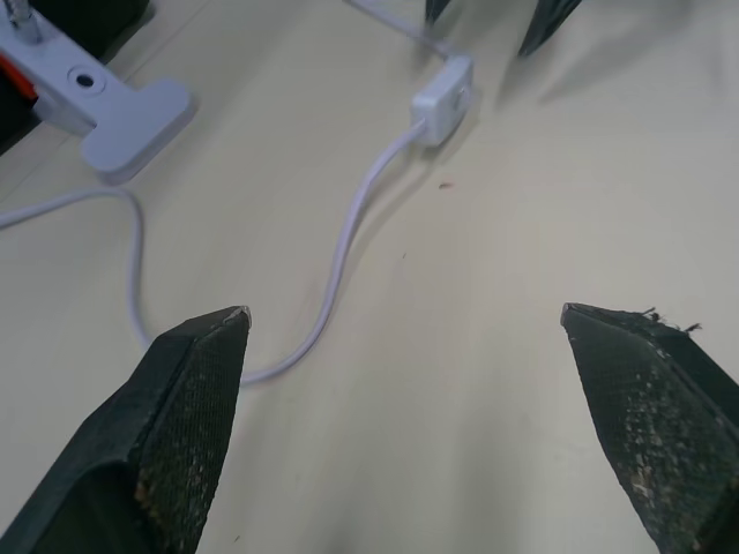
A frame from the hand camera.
<question>nearer the camera? the surface at (490, 122) or the surface at (260, 359)</question>
<answer>the surface at (260, 359)</answer>
<question>Straight-line distance, the switch at (443, 100) to the surface at (260, 359)?</question>
<answer>6 in</answer>
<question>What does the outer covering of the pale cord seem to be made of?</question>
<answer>Plastic or rubber</answer>
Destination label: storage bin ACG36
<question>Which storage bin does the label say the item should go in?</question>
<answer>The label says it should go in storage bin ACG36.</answer>
<question>Tell me whether the surface at (639, 364) is closer to the camera than the surface at (122, 311).</question>
<answer>yes</answer>
<question>Depth check: is the switch at (443, 100) in front of the surface at (148, 119) from the camera's point of view?</question>
<answer>yes</answer>
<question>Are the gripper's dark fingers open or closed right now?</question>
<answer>Open</answer>
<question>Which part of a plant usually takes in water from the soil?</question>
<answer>The roots</answer>
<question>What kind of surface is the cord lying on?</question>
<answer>A pale, flat surface, like a tabletop</answer>
